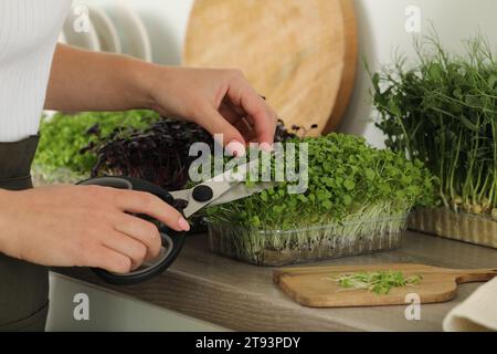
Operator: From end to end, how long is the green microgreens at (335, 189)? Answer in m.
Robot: I make the green microgreens at (335, 189) about 0.191 m.
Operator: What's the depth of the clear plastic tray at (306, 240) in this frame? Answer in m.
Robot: Looks like 1.091 m.
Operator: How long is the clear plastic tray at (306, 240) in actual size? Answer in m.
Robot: 0.168 m, roughly.
